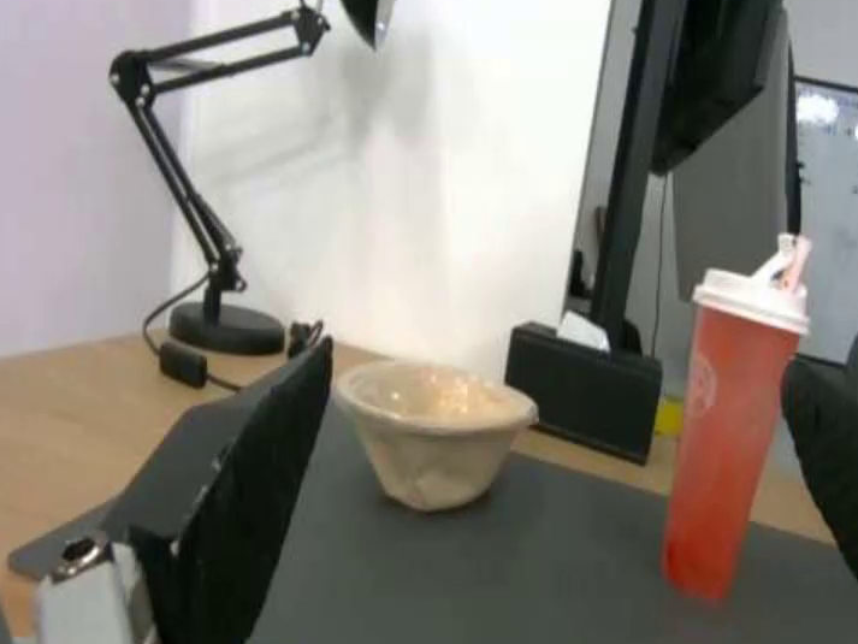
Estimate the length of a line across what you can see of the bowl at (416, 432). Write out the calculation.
Physical size ≈ 14.0 cm
Endpoints: (340, 405), (502, 462)
Size in pixels = √((502 - 340)² + (462 - 405)²) = 172 px
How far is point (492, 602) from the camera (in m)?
0.39
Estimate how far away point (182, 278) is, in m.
1.01
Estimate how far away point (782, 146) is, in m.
1.73
